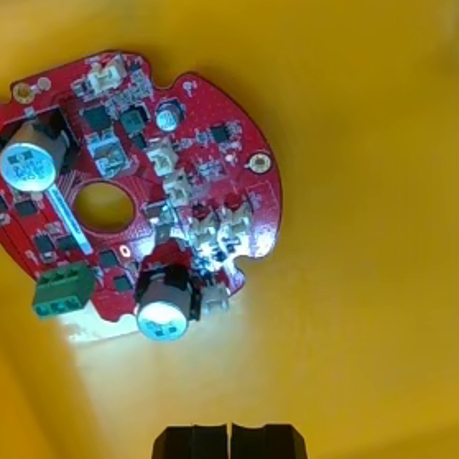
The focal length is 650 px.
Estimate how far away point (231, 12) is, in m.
0.184
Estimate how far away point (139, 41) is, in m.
0.185
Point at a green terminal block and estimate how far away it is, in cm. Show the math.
Pixel: (66, 290)
Opposite edges: (34, 299), (94, 282)
Apparent size = √((94 − 34)² + (299 − 282)²) = 62 px
Actual size ≈ 1.9 cm
Distance = focal length × actual size / apparent size = 650 × 1.9 / 62 = 19.9 cm
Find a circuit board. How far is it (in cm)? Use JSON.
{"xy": [194, 176], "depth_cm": 18.9}
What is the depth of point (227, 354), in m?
0.238
